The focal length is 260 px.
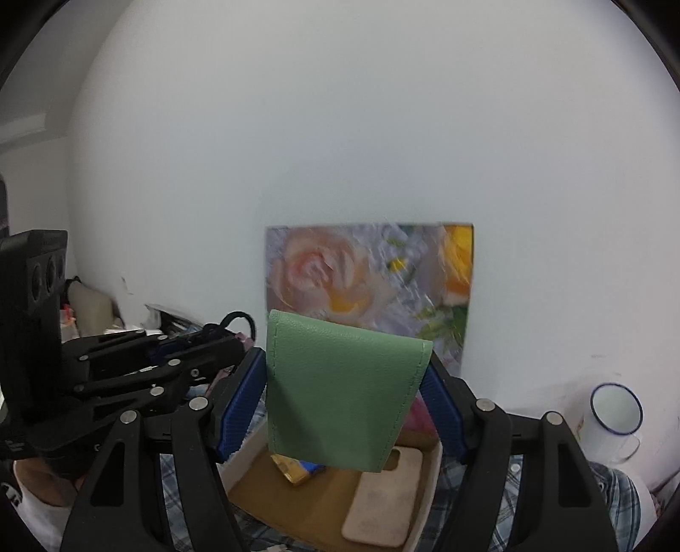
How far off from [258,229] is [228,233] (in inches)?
3.02

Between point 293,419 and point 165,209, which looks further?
point 165,209

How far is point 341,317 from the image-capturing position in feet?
1.12

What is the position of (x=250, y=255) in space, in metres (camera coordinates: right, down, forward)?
(-0.153, -0.049, 0.428)

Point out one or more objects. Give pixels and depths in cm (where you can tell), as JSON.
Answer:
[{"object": "beige phone case", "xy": [383, 501], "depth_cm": 22.3}, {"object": "white mug", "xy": [612, 421]}, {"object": "yellow-blue packet", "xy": [293, 469], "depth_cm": 27.1}, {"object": "open cardboard box", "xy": [255, 484], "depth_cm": 25.9}, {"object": "folded green leather pouch", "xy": [340, 391], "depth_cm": 10.5}]

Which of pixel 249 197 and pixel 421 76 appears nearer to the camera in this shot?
pixel 421 76

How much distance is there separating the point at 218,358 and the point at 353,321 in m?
0.21

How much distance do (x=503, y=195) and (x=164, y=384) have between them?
35.3cm

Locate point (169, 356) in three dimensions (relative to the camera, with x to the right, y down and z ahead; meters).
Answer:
(-0.111, 0.047, 0.140)

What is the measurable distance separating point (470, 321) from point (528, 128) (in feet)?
0.85

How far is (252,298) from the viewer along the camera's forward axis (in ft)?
1.52

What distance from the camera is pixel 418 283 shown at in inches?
11.41

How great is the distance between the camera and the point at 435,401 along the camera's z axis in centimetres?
8.5

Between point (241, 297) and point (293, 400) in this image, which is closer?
point (293, 400)

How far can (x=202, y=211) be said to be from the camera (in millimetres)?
446

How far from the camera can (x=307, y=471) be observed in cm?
26.7

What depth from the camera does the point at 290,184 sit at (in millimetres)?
351

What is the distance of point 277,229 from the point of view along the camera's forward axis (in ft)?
1.22
